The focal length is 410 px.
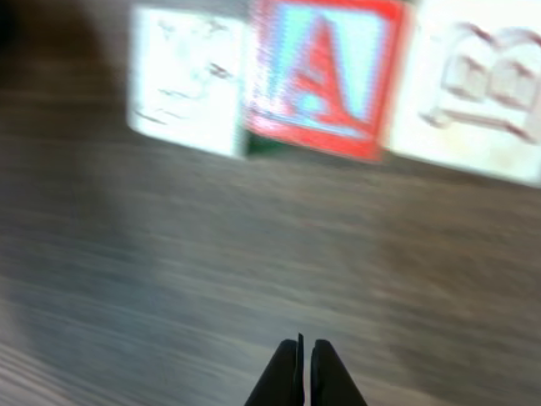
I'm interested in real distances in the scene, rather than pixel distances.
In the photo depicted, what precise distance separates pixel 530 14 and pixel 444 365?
0.303 ft

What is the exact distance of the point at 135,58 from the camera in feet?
0.45

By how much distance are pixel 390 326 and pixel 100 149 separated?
0.382 feet

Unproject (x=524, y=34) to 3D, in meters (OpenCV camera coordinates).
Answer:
(0.042, -0.028, 0.063)

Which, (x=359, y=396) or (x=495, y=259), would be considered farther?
(x=495, y=259)

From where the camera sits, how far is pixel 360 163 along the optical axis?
11.0 cm

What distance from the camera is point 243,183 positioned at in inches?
5.04

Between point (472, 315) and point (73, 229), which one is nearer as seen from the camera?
point (472, 315)

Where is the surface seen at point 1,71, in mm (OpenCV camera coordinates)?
(-102, -50, 164)

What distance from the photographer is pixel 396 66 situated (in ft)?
0.24

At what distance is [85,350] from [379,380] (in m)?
0.13

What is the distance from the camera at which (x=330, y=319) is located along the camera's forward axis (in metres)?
0.12

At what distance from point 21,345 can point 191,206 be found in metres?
0.13

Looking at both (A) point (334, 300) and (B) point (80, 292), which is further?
(B) point (80, 292)

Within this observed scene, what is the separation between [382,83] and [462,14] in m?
0.02

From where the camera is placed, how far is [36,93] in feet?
0.52

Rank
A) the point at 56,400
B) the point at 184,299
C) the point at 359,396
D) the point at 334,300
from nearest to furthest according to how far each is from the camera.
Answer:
the point at 359,396 → the point at 334,300 → the point at 184,299 → the point at 56,400

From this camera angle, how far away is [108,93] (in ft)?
0.47

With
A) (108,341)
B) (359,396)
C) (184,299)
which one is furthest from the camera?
(108,341)

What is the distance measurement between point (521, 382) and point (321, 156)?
0.08m

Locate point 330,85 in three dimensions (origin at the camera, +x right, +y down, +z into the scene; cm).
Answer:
(1.2, -2.3, 7.9)

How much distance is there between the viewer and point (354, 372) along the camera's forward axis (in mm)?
125

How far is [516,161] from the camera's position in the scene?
0.07 m
